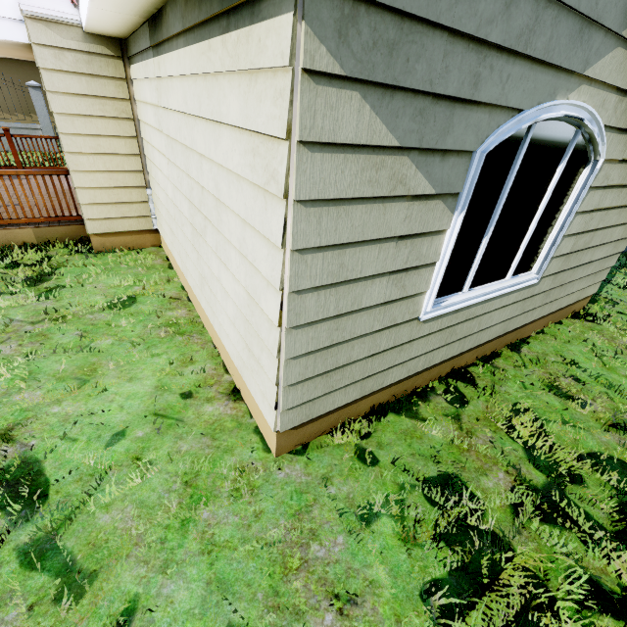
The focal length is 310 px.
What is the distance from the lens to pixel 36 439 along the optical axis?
8.45 ft

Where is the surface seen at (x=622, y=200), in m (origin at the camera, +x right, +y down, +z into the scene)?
(3.72, -1.36, 3.78)

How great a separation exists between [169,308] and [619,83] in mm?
5069

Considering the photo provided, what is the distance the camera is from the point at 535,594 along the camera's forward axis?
2.02m

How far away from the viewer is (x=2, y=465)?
93.5 inches

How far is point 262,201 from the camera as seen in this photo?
5.64 feet

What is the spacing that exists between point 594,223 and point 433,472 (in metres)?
3.46

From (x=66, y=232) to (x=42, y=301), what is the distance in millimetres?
2101

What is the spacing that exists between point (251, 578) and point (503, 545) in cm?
177

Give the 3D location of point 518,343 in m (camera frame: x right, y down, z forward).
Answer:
(2.90, 0.42, 4.43)

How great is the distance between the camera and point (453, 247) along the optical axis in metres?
2.36

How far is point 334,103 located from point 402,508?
8.78ft

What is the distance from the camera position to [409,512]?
2.34m

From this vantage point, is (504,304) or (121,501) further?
(504,304)

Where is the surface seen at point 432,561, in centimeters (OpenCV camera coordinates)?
(80, 168, 212)

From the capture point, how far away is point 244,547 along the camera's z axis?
2.08 metres

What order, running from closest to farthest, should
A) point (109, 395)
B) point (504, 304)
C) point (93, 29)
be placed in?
point (109, 395)
point (504, 304)
point (93, 29)

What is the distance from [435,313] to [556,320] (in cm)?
364

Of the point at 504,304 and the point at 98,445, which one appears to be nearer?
the point at 98,445

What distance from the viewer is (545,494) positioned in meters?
2.60

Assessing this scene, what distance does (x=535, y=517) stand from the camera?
243 centimetres

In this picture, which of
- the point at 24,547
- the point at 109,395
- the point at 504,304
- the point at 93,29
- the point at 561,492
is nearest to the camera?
the point at 24,547
